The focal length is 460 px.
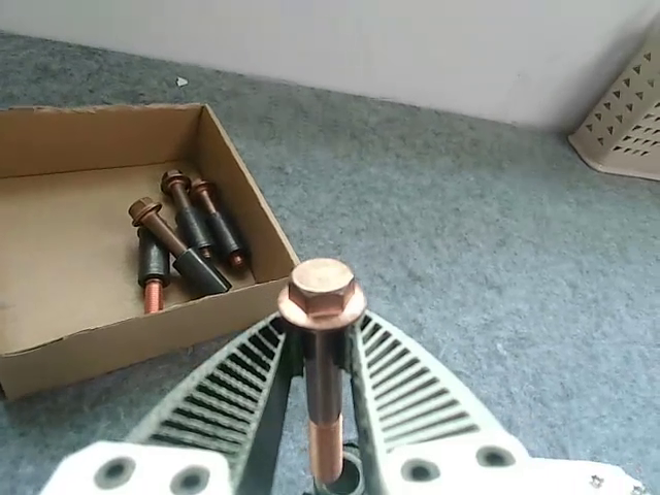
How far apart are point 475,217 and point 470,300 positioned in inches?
4.27

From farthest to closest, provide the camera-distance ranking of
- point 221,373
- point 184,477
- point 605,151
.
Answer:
point 605,151, point 221,373, point 184,477

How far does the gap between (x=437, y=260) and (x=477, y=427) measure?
308 millimetres

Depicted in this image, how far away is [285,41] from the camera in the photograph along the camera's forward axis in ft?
1.477

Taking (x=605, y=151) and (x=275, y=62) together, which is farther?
(x=605, y=151)

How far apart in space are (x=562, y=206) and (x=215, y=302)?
0.423 m

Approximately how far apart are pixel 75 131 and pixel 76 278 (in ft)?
0.314

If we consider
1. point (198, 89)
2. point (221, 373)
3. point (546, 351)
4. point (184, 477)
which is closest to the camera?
point (184, 477)

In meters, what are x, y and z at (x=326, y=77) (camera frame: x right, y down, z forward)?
(-0.004, -0.178, 0.491)

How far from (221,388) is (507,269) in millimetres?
358

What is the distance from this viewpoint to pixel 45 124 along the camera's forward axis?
0.279 meters

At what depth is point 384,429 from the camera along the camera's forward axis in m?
0.087

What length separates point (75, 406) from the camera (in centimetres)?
22.6

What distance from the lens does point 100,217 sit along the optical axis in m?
0.298

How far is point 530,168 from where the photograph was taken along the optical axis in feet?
1.797

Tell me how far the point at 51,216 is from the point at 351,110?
311 millimetres

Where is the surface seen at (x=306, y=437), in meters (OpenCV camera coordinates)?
(-0.013, 0.104, 0.254)

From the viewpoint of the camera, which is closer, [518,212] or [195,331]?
[195,331]

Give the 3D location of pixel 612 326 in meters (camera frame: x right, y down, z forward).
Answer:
(0.245, 0.069, 0.406)

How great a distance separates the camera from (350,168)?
42.7cm

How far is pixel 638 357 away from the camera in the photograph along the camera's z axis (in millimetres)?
392

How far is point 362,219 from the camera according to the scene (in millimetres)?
388

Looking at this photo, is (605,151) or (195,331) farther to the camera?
(605,151)
